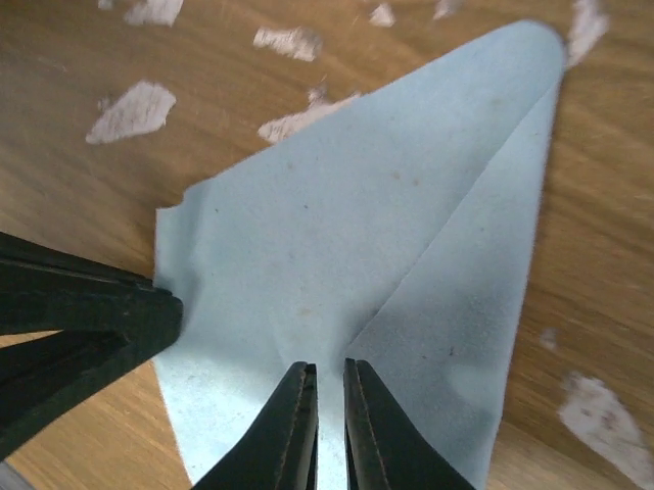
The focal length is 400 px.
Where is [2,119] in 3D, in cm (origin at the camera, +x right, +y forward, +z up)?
(-11.8, 14.4, 4.6)

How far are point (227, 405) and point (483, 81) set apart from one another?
0.364 feet

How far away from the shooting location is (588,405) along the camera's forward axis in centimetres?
9.1

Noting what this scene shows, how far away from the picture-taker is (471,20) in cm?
9.1

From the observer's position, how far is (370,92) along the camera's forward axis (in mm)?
100

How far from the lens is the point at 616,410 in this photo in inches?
3.50

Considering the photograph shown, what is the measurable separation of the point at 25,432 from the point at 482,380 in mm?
106

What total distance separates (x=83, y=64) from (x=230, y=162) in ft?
0.211

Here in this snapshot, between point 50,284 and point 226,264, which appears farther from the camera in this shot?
point 226,264

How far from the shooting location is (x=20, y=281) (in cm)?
7.7

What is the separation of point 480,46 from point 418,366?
0.078 metres

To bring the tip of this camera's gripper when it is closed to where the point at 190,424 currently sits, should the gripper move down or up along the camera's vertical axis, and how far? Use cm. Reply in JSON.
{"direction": "down", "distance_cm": 2.2}

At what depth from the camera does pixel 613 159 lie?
0.085 metres

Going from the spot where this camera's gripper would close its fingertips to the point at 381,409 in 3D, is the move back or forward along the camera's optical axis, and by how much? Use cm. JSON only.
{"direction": "back", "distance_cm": 2.8}

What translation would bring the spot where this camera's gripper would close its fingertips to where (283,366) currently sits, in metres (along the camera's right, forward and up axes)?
(-0.013, 0.017, -0.001)

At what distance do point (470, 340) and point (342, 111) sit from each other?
6.5 centimetres

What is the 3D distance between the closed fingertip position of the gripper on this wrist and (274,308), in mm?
28

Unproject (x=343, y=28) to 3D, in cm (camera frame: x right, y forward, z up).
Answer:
(0.4, 10.1, 5.5)

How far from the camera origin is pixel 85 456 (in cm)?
14.7

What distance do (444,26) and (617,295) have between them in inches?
2.86

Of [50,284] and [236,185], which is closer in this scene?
[50,284]

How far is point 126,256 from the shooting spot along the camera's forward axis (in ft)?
0.429

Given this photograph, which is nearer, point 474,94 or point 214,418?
point 474,94

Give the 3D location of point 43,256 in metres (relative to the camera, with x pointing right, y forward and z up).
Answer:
(-0.066, 0.091, -0.002)

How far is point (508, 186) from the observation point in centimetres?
9.1
